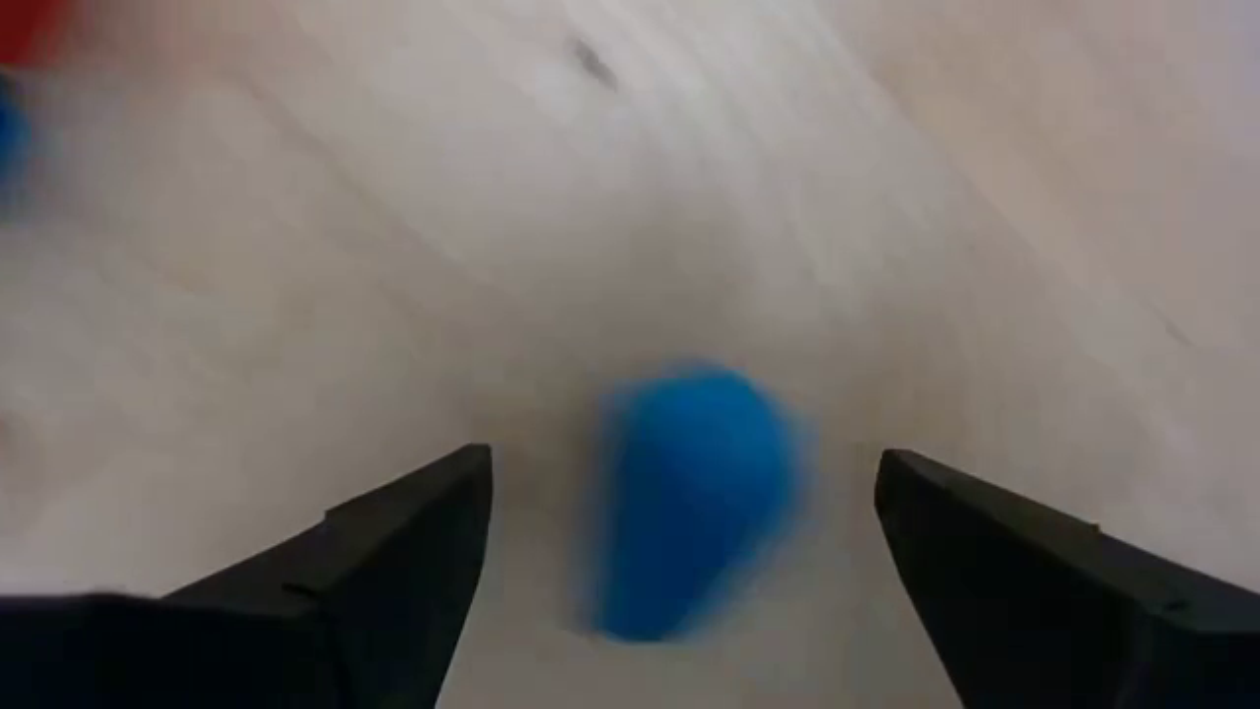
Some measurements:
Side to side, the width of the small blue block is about 1.6 inches.
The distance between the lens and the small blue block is 5.3 inches.
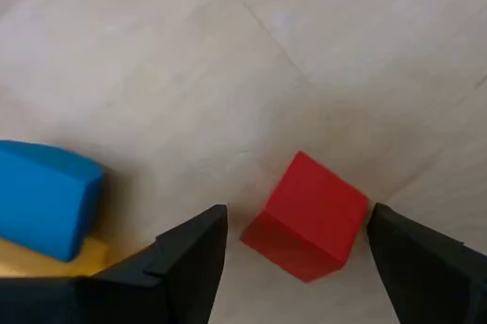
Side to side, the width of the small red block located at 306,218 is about 1.2 inches.
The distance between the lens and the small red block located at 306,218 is 3.7 inches.
